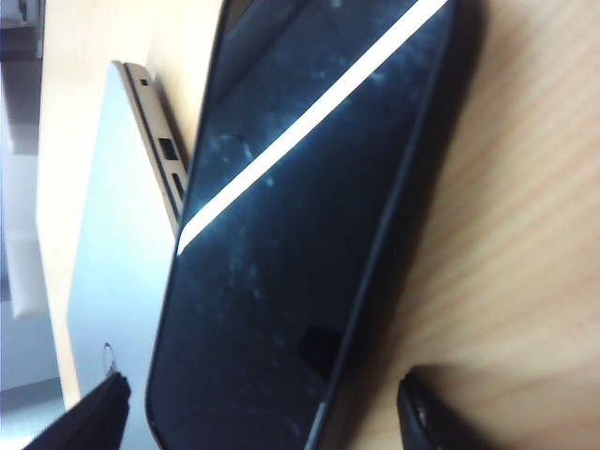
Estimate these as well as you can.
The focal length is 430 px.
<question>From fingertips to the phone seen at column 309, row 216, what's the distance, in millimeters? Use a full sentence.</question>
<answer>The distance from the fingertips to the phone seen at column 309, row 216 is 41 millimeters.</answer>
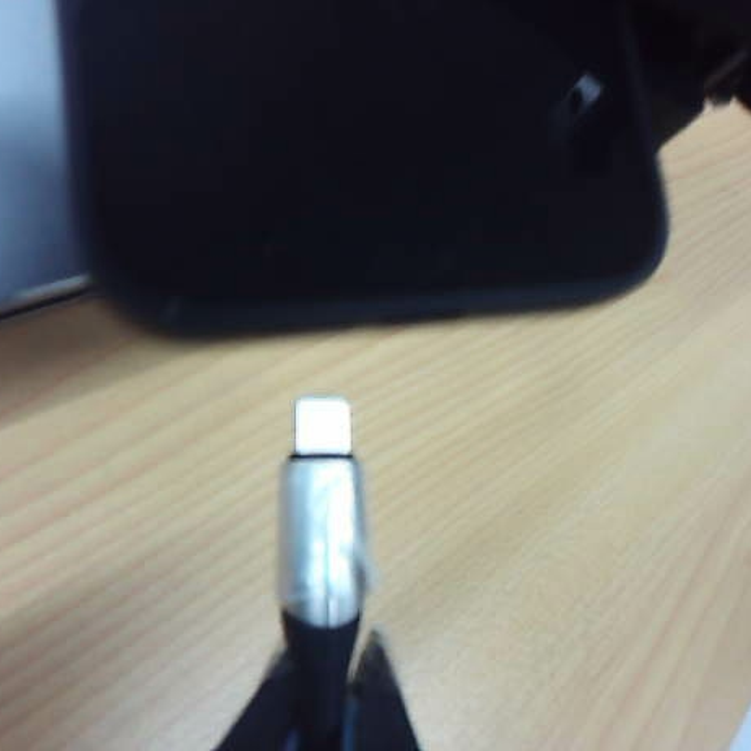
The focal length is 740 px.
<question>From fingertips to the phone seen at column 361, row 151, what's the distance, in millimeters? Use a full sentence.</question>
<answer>The distance from the fingertips to the phone seen at column 361, row 151 is 64 millimeters.</answer>
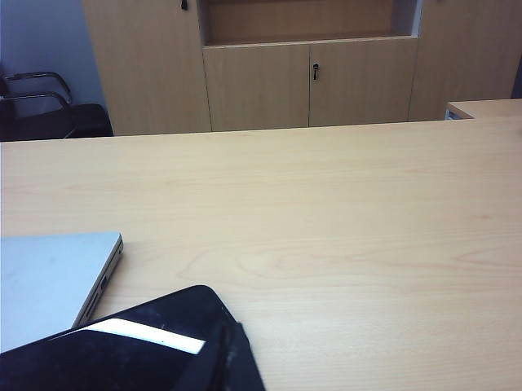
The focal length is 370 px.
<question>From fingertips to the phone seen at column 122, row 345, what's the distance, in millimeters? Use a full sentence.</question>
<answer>The distance from the fingertips to the phone seen at column 122, row 345 is 193 millimeters.</answer>
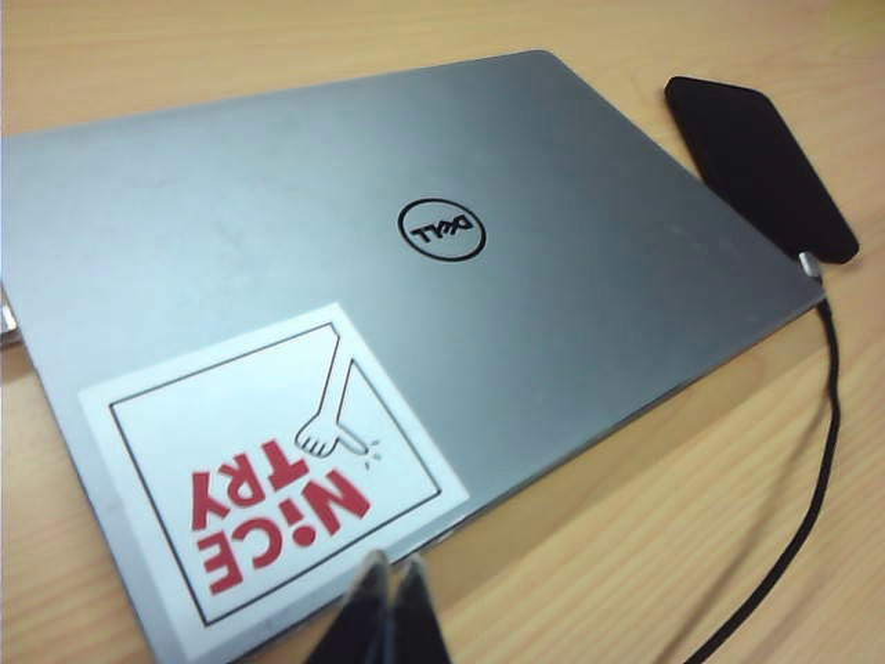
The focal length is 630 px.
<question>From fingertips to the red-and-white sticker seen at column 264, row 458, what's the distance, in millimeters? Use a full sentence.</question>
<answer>The distance from the fingertips to the red-and-white sticker seen at column 264, row 458 is 114 millimeters.</answer>
